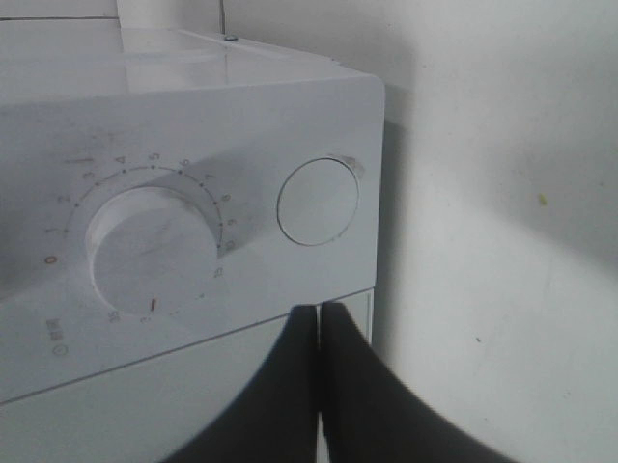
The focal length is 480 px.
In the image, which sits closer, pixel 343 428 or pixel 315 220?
pixel 343 428

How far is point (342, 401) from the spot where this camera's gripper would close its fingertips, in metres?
0.04

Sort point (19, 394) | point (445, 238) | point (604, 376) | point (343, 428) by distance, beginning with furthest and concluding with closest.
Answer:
point (445, 238) → point (19, 394) → point (604, 376) → point (343, 428)

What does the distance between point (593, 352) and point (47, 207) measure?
0.16 meters

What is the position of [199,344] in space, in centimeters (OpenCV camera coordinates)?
(-4.1, 4.9, 18.2)

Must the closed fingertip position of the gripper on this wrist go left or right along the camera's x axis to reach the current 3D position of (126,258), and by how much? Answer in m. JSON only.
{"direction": "left", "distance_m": 0.052}

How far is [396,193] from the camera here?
211 millimetres

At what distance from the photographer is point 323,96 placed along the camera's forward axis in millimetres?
168

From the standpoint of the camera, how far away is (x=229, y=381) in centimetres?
19.7

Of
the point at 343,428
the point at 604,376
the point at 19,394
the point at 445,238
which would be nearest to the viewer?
the point at 343,428

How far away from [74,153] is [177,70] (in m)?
0.06

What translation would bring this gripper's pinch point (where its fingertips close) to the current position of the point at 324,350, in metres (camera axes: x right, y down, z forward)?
(0.003, -0.004, -0.025)

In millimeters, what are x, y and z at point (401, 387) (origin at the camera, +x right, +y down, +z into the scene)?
(16, 29, 82)

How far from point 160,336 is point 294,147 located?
0.08 m

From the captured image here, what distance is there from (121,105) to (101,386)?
0.10 m

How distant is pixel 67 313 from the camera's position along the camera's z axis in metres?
0.15

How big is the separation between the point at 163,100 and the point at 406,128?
100 millimetres

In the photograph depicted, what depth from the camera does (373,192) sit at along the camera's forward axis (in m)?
0.19

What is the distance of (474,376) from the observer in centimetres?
18.3

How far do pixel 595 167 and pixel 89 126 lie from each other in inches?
5.48

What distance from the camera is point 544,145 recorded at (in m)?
0.14

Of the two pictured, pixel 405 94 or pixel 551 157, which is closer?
pixel 551 157

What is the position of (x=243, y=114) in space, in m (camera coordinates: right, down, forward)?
(-0.021, -0.032, 0.156)

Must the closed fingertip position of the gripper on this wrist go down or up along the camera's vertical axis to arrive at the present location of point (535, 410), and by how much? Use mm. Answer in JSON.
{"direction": "down", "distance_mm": 33}

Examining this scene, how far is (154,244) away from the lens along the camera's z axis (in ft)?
0.46

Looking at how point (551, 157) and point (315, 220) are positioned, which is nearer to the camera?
point (551, 157)

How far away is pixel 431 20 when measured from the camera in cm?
17.9
